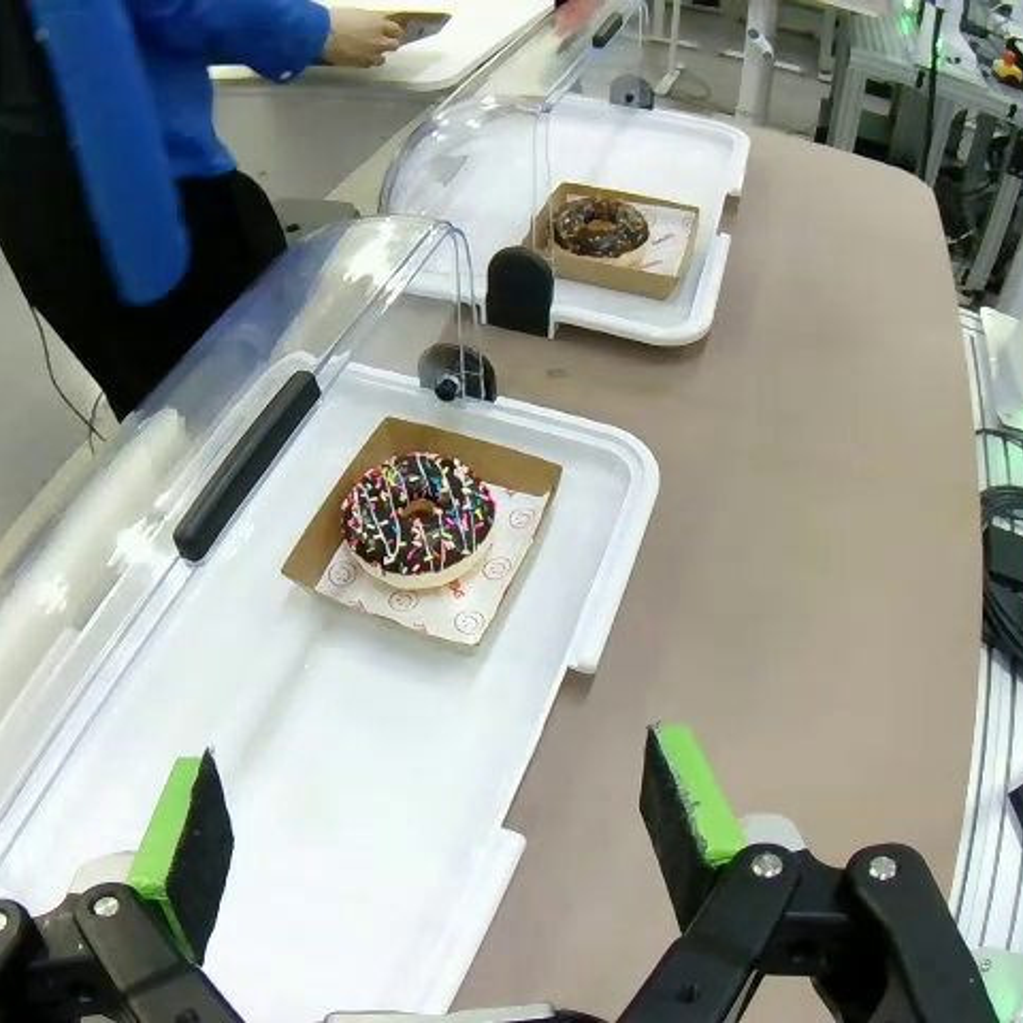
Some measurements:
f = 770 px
Query: If the arm must stay on the far side of the chocolate donut at column 604, row 229 from the sprinkled donut at column 418, row 521, which side of the chocolate donut at column 604, row 229 should it be on, right or left?
A) left
B) right
Result: B
Query: If the items were numbered upward starting from the bottom of the picture, which of the sprinkled donut at column 418, row 521 or the chocolate donut at column 604, row 229 gets the smaller number?
A) the chocolate donut
B) the sprinkled donut
Result: B
Query: Suppose the sprinkled donut at column 418, row 521 is rotated so it points at the chocolate donut at column 604, row 229. Does it then point right or left in the camera's view?
A) left
B) right
Result: B
